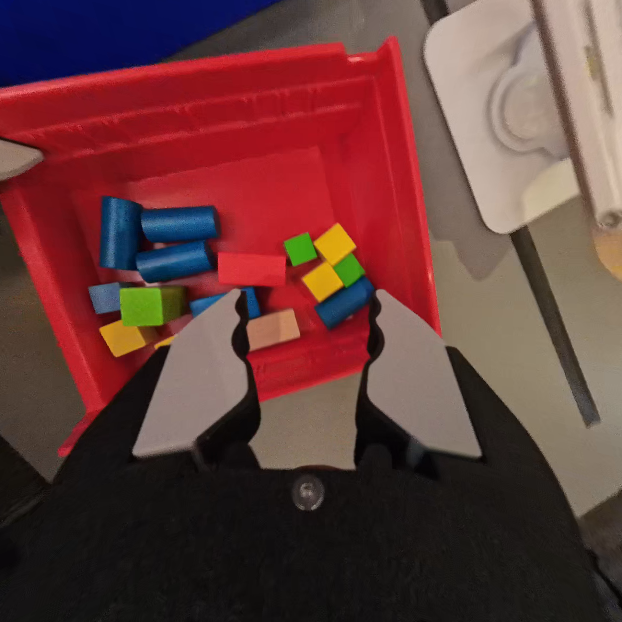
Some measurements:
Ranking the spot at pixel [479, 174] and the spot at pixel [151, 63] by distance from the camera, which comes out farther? The spot at pixel [479, 174].
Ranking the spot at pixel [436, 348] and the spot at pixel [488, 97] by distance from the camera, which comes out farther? The spot at pixel [488, 97].
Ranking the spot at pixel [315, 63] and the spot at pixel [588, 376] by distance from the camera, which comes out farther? The spot at pixel [588, 376].
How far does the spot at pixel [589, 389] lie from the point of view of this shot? 35.9 centimetres.
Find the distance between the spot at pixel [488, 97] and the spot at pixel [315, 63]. 22.7 centimetres.
